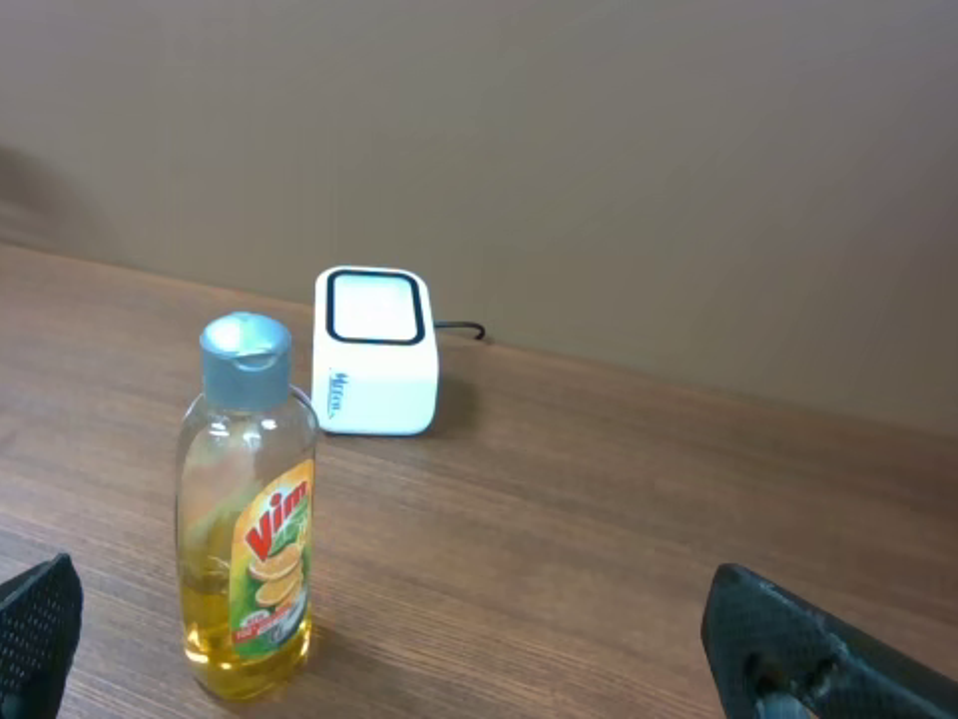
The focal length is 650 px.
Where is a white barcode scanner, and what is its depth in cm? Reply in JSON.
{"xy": [374, 386], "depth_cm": 45.5}
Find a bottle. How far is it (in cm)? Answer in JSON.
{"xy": [250, 428], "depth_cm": 22.9}
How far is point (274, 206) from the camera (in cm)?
65.5
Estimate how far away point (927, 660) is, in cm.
32.9
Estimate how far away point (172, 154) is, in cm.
66.6
